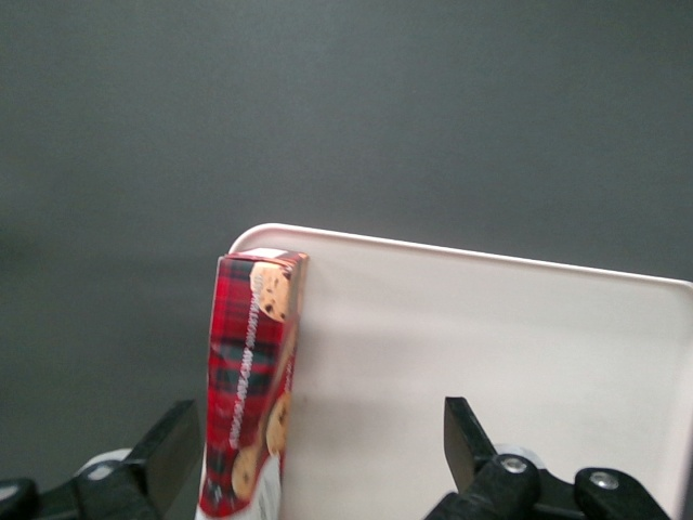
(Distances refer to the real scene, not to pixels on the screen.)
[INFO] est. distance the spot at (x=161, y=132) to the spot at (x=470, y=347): 272 millimetres.
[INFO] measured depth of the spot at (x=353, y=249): 304 millimetres.
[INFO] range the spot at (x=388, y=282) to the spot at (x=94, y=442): 243 millimetres.
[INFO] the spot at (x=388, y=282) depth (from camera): 308 millimetres.
